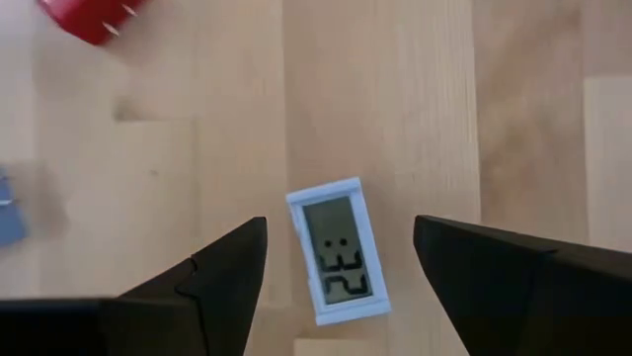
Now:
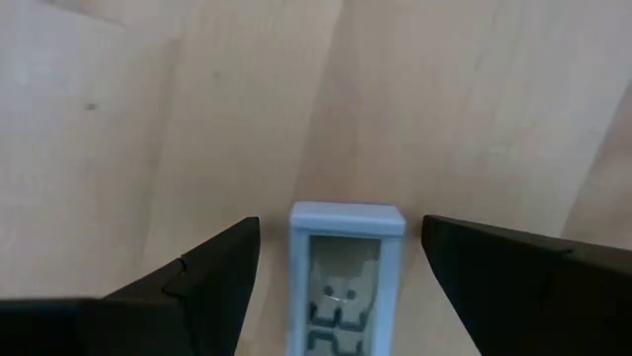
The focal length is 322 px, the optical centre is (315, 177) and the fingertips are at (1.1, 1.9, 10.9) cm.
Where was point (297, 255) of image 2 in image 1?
[299, 223]
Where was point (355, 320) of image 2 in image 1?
[352, 260]
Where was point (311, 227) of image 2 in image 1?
[301, 200]
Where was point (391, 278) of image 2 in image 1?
[365, 222]
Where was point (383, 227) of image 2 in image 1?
[346, 187]
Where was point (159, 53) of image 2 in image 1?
[187, 129]
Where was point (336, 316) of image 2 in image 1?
[339, 261]
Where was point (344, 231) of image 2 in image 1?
[323, 196]
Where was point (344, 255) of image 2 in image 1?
[329, 214]
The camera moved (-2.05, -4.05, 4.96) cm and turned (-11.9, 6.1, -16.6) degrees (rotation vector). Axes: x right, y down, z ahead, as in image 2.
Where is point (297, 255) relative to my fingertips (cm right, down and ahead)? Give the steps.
Same point in image 1: (299, 223)
Lens distortion: small
Corrected for the turn = (299, 223) rotated by (11.9, -6.1, 16.6) degrees = (262, 145)
Shift in y = 145 − 255 = -110 px
Pixels from centre = 145 − 177 = -32 px
Depth = (focal length × move down − pixels from centre × move ahead) / shift = (322 × (-4.05) − (-32) × 4.96) / (-110) = (-1304.1 − (-158.72)) / (-110) = -1145.38 / (-110) = 10.4 cm
Right of the camera = (x − centre x) × depth / focal length = (297 − 315) × 10.4 / 322 = -0.6 cm
Down from the camera = (y − centre y) × depth / focal length = (255 − 177) × 10.4 / 322 = 2.5 cm
Offset = (right, down, depth) − fingertips = (-0.6, 2.5, 10.4) − (1.1, 1.9, 10.9) = (-1.7, 0.6, -0.5) cm
Between the fingers? yes
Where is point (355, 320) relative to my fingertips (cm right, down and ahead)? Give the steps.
Same point in image 1: (352, 260)
Lens distortion: small
Corrected for the turn = (352, 260) rotated by (11.9, -6.1, 16.6) degrees = (302, 194)
Shift in y = 194 − 320 = -126 px
Pixels from centre = 194 − 177 = 17 px
Depth = (focal length × move down − pixels from centre × move ahead) / shift = (322 × (-4.05) − 17 × 4.96) / (-126) = (-1304.1 − 84.32) / (-126) = -1388.42 / (-126) = 11.0 cm
Right of the camera = (x − centre x) × depth / focal length = (355 − 315) × 11.0 / 322 = 1.4 cm
Down from the camera = (y − centre y) × depth / focal length = (320 − 177) × 11.0 / 322 = 4.9 cm
Offset = (right, down, depth) − fingertips = (1.4, 4.9, 11.0) − (1.1, 1.9, 10.9) = (0.3, 3.0, 0.1) cm
Between the fingers? no
